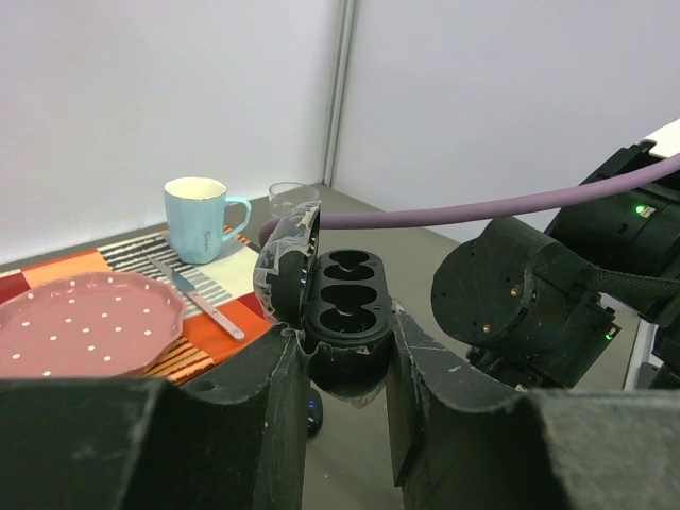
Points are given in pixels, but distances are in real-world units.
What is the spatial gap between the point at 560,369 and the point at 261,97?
29.62 inches

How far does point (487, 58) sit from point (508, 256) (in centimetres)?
67.7

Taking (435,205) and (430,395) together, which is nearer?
(430,395)

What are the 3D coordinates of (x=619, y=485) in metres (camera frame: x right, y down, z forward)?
(0.020, 0.017, 0.030)

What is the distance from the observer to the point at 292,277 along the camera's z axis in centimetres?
11.1

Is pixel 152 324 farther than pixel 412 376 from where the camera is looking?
Yes

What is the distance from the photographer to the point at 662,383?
1.484 ft

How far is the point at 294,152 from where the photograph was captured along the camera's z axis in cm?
95.7

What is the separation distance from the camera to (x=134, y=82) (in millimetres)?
623

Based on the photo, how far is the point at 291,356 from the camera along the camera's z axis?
0.093 meters

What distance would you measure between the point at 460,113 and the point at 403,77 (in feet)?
0.496

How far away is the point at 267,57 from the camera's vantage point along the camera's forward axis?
2.596 ft

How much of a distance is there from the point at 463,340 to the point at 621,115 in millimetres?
635

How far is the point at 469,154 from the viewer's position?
0.822 metres

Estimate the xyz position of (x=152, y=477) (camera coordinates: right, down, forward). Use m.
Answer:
(-0.016, 0.018, 0.034)

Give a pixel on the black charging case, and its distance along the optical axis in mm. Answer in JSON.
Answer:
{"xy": [345, 308], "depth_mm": 133}

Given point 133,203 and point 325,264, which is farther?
point 133,203

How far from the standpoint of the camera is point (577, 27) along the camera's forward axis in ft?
2.130
